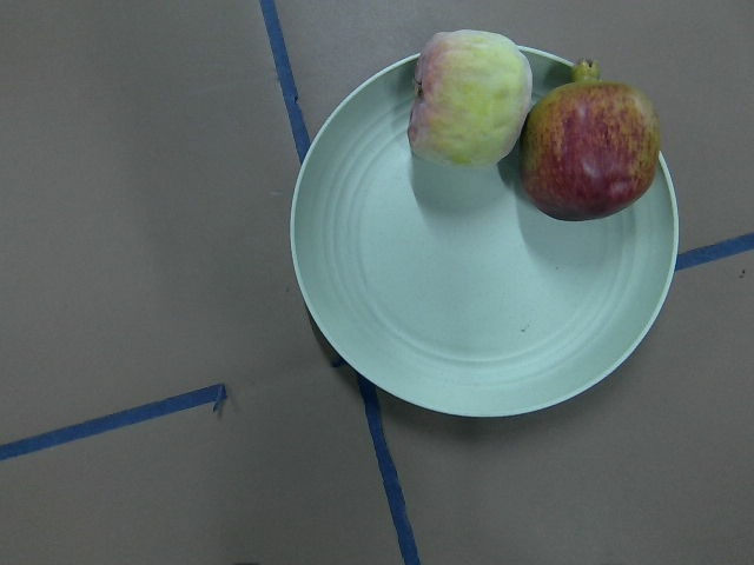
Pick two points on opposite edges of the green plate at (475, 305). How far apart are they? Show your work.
Actual size: about 22.4 cm
Edges: (297, 181), (650, 325)
Size in pixels = sqrt((650 - 297)^2 + (325 - 181)^2) = 381 px
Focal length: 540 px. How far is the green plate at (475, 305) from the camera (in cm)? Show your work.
Depth = focal length * actual size / size in pixels = 540 * 22.4 / 381 = 31.7 cm
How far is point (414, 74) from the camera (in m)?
0.343
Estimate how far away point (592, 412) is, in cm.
33.6
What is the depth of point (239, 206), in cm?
36.8
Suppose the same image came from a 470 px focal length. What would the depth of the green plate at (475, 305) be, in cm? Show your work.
Depth = focal length * actual size / size in pixels = 470 * 22.4 / 381 = 27.6 cm
